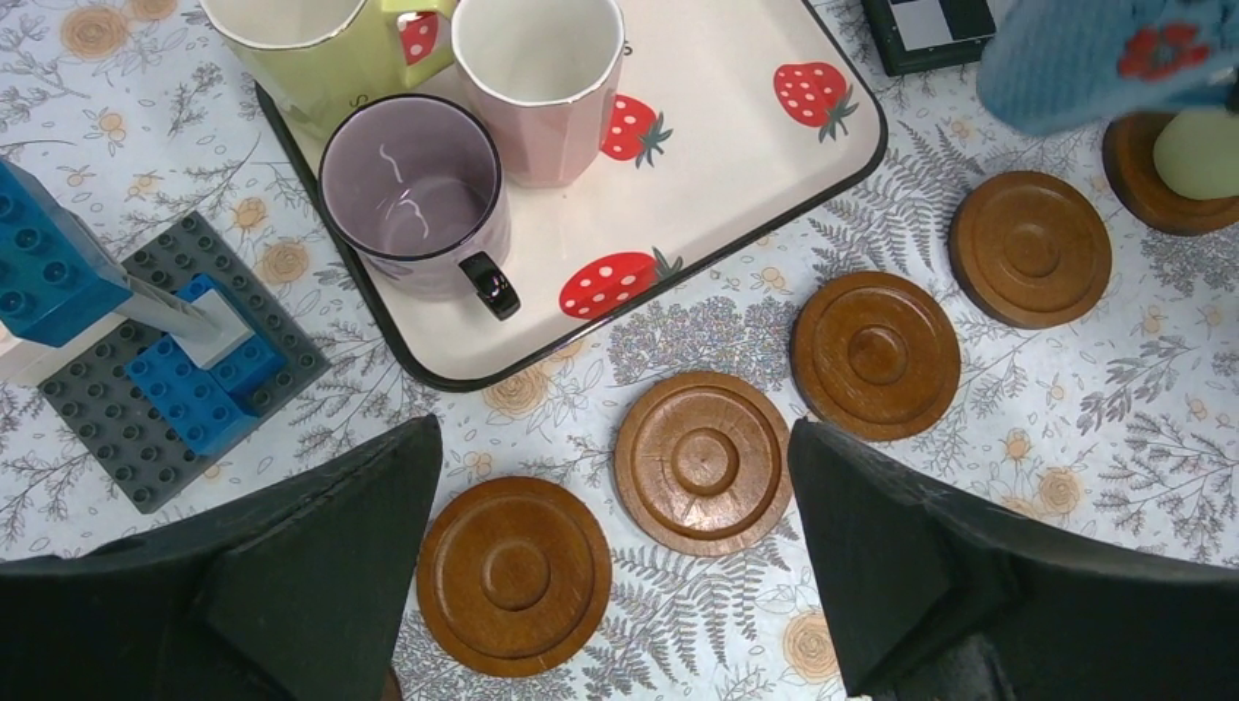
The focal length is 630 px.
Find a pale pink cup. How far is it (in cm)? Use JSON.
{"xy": [539, 47], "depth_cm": 34.5}
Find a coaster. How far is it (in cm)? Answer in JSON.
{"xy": [703, 485], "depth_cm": 37.6}
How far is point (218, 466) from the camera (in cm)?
36.0
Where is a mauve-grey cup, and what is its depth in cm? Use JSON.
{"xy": [411, 174], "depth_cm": 37.7}
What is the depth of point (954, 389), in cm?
39.5
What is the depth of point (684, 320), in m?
0.40
